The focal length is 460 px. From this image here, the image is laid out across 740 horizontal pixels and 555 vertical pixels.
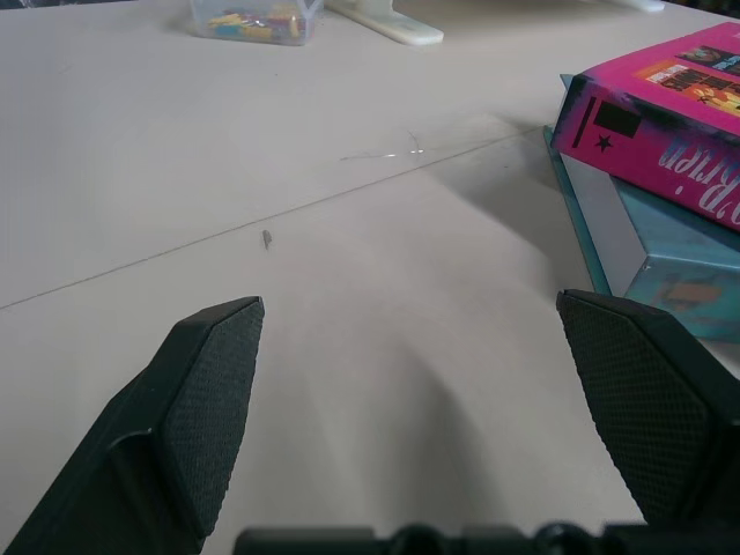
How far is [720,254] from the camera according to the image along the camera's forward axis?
0.141 meters

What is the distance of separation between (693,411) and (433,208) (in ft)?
0.486

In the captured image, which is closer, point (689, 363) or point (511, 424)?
point (689, 363)

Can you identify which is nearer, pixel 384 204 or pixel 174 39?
pixel 384 204

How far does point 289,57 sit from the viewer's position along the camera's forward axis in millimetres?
337

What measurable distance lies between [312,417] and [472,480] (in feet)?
0.141

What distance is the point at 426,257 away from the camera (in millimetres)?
175

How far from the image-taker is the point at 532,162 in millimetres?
239

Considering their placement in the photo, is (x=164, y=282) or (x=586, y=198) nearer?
(x=164, y=282)

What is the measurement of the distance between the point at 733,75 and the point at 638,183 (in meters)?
0.068

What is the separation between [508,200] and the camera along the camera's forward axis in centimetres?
21.0

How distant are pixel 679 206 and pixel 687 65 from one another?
0.071m

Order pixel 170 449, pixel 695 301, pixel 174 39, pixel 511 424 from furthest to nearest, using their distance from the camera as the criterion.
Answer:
pixel 174 39, pixel 695 301, pixel 511 424, pixel 170 449

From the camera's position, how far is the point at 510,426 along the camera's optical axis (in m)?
0.122

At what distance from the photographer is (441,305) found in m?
0.156

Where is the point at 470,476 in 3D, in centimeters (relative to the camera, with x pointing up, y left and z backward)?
(-4.8, -2.4, -11.0)

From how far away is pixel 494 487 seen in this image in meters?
0.108

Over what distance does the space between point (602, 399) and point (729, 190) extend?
11.2cm

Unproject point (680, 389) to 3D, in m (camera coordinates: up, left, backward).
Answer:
(-0.015, -0.044, -0.064)

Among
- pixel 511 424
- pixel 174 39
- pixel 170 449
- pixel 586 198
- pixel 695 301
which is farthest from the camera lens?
pixel 174 39

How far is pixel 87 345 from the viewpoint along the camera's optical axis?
0.434 feet

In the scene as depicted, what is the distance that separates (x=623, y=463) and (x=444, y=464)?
0.045 meters

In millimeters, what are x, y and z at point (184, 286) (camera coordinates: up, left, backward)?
(-2, 62, -153)
